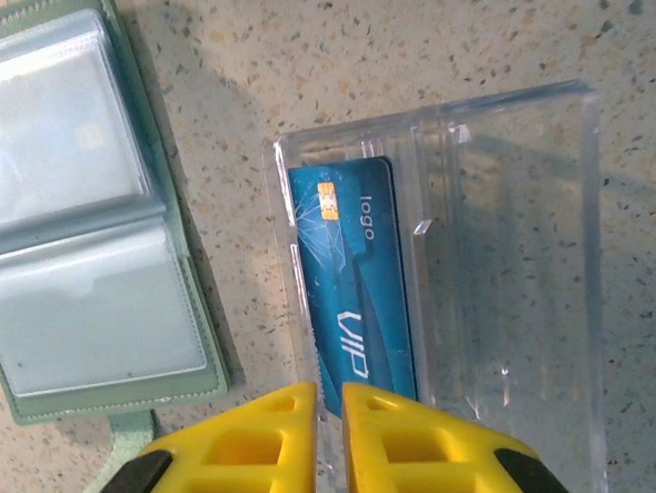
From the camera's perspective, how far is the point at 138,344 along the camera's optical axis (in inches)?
6.77

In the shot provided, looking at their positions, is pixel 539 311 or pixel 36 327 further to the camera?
pixel 36 327

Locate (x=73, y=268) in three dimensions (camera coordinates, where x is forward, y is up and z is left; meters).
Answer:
(0.169, -0.009, 0.100)

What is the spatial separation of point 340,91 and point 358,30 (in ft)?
0.066

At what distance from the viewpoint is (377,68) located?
143mm

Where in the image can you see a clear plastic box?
(510, 249)

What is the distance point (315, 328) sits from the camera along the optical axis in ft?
0.483

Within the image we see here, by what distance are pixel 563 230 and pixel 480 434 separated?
0.329 feet

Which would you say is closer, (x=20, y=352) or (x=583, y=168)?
(x=583, y=168)

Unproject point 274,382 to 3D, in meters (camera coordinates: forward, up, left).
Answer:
(0.174, -0.054, 0.022)

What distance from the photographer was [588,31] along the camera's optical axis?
13.2 cm

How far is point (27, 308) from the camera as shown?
176 millimetres

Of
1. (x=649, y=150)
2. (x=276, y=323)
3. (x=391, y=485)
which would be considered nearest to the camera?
(x=391, y=485)

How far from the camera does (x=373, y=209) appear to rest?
11.0 centimetres

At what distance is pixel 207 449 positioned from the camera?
6.6cm

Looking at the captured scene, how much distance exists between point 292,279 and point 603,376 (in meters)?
0.115

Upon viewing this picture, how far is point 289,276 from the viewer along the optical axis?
16.3 centimetres

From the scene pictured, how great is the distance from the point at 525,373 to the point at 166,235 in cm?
14.0
